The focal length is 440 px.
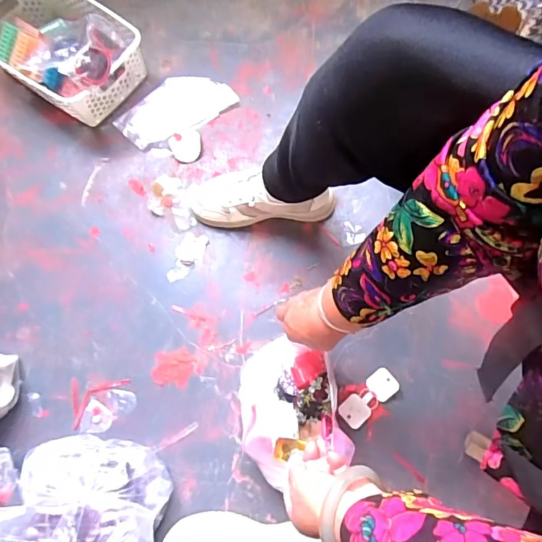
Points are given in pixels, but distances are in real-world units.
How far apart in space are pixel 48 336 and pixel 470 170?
703 millimetres

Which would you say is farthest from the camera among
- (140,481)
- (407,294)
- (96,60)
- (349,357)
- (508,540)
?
(96,60)

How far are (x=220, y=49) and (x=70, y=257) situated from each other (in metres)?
0.51

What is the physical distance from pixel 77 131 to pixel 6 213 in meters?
0.20

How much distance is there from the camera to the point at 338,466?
18.54 inches

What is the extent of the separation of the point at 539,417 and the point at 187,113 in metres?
0.76

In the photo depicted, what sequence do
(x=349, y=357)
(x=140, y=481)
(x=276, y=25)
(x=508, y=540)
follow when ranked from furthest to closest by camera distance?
(x=276, y=25), (x=349, y=357), (x=140, y=481), (x=508, y=540)

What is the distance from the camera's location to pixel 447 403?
671 mm

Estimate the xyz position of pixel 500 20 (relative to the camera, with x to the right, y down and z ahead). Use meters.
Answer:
(0.359, -0.392, 0.642)

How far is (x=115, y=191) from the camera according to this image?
80.8 cm

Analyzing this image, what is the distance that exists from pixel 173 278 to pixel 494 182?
580mm

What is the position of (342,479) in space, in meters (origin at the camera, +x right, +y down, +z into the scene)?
(0.064, 0.184, 0.394)

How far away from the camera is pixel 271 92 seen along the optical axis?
848 mm

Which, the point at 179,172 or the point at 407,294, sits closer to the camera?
the point at 407,294

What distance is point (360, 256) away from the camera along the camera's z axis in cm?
40.8

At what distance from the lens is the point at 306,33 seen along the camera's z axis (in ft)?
2.92

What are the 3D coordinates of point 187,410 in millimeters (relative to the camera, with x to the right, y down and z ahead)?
(-126, 213, 688)

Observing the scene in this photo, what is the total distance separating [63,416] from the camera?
0.70 m

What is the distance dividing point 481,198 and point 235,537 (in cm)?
55.0

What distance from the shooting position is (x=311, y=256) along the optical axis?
735 mm

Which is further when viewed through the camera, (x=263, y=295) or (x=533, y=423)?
(x=263, y=295)

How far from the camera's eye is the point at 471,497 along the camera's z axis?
0.62 m

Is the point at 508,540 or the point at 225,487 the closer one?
the point at 508,540
